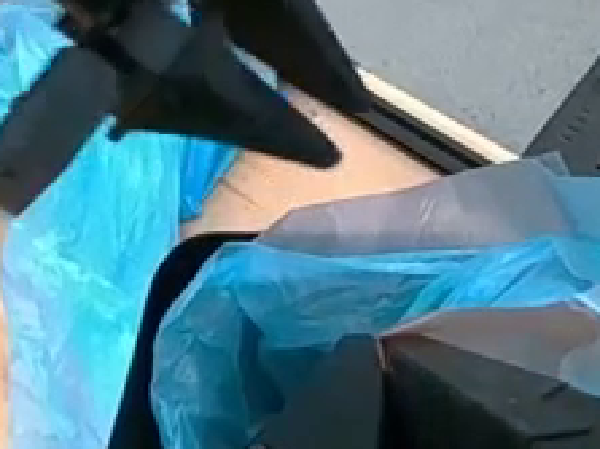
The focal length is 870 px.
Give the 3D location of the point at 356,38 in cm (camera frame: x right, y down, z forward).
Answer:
(11.5, -37.8, 177.3)

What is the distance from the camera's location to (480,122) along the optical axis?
1.577 m

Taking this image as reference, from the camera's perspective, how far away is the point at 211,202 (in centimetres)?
64.7

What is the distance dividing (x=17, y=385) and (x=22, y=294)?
60 millimetres

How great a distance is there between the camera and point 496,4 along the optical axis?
1.734 m

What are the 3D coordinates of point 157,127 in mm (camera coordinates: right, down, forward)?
(-51, -34, 309)

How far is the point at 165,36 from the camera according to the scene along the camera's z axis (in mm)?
274

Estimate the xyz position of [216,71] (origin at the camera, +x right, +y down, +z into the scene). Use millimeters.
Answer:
(-27, -50, 282)

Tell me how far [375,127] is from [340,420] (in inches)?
22.57

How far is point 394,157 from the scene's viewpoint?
2.060 feet

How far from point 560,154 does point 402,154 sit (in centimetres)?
26.7

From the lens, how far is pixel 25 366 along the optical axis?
535 millimetres

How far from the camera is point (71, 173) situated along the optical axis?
0.556 meters

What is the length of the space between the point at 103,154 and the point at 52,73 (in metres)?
0.325

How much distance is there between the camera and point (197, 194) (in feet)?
2.090

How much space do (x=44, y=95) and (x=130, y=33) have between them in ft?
0.130

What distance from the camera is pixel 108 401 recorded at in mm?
503
